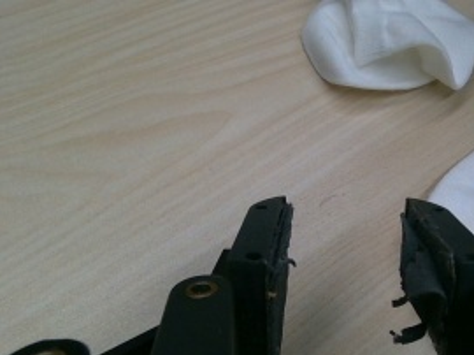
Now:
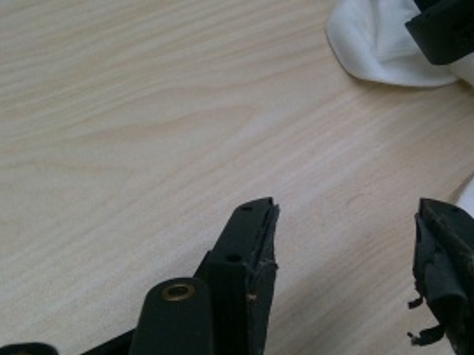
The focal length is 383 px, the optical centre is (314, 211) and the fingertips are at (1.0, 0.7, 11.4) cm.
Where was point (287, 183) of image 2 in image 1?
[262, 186]
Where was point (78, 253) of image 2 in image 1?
[54, 257]
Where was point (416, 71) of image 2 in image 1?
[390, 74]
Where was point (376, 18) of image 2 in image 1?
[350, 24]
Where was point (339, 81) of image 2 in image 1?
[313, 87]
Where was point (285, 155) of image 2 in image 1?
[260, 158]
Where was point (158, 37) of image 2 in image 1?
[136, 45]
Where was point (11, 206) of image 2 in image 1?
out of view
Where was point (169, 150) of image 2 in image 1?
[146, 155]
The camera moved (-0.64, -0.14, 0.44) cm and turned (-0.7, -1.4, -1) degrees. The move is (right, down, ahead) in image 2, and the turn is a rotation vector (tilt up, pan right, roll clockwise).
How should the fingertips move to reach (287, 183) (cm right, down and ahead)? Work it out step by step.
In image 1: (262, 186)
Lens distortion: small
Without the rotation = (262, 186) rotated by (0.7, 1.4, 1) degrees = (272, 181)
Parallax in x = 272 - 287 = -15 px
Pixels from centre = 272 - 314 = -42 px
Depth = (focal length * move right - pixels from centre * move ahead) / parallax = (383 * (-0.64) - (-42) * 0.44) / (-15) = (-245.12 - (-18.48)) / (-15) = -226.64 / (-15) = 15.1 cm
Right of the camera = (x - centre x) * depth / focal length = (287 - 314) * 15.1 / 383 = -1.1 cm
Down from the camera = (y - centre y) * depth / focal length = (183 - 211) * 15.1 / 383 = -1.1 cm
From the fingertips = (right, down, depth) - fingertips = (-1.1, -1.1, 15.1) - (1.0, 0.7, 11.4) = (-2.1, -1.8, 3.7) cm
Between the fingers? no
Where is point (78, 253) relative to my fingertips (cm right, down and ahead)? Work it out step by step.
In image 1: (54, 257)
Lens distortion: small, but the shift is too small to rely on once the turn is undone
Estimated depth ~ 12.4 cm
Right of the camera = (x - centre x) * depth / focal length = (78 - 314) * 12.4 / 383 = -7.6 cm
Down from the camera = (y - centre y) * depth / focal length = (253 - 211) * 12.4 / 383 = 1.4 cm
From the fingertips = (right, down, depth) - fingertips = (-7.6, 1.4, 12.4) - (1.0, 0.7, 11.4) = (-8.6, 0.7, 1.0) cm
Between the fingers? no
